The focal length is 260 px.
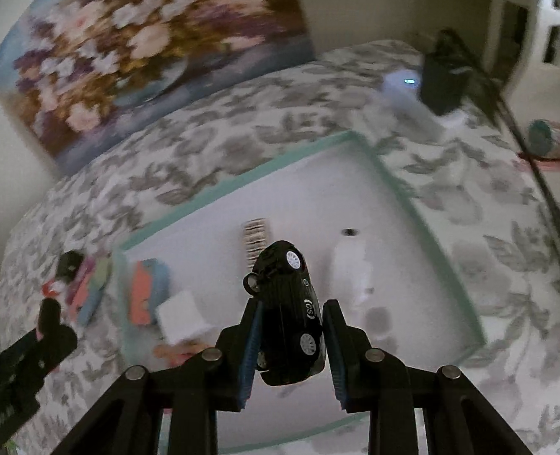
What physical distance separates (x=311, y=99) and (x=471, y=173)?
22.3 centimetres

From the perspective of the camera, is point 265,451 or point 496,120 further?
point 496,120

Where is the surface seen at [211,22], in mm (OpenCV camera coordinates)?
(-109, -316, 293)

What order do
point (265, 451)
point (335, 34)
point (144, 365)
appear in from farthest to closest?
1. point (335, 34)
2. point (144, 365)
3. point (265, 451)

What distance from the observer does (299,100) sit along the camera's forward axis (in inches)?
12.77

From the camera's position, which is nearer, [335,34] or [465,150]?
[465,150]

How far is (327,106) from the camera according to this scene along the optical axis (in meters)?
0.305

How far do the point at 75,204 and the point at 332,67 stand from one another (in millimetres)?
527

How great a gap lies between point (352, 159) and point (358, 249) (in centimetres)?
12.0

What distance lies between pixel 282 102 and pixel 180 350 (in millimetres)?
324

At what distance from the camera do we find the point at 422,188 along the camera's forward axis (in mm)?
224

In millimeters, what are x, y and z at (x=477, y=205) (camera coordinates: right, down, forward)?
(195, -24, 201)

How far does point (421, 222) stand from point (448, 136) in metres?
0.135

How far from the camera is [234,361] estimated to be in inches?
2.92

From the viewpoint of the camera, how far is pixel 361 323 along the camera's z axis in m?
0.185

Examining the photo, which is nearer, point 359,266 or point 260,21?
point 359,266

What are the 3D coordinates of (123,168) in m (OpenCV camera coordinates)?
(-0.268, -0.102, 0.374)

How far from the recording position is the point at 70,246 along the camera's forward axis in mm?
337

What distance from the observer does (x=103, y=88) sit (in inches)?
13.07

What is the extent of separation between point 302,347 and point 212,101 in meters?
0.400

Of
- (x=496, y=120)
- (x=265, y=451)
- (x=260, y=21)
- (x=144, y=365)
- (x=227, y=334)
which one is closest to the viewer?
(x=227, y=334)

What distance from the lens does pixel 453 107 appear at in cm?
21.4

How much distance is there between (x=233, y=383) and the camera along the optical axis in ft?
0.218
